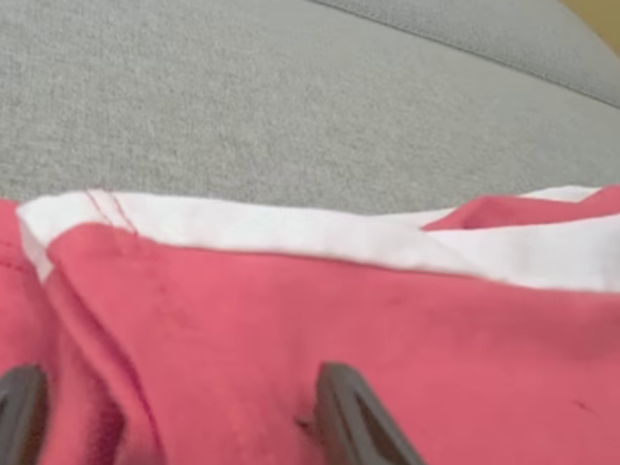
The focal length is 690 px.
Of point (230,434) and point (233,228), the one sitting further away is point (233,228).
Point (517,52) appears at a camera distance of 0.691 m.
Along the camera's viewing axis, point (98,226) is 0.114 m out.
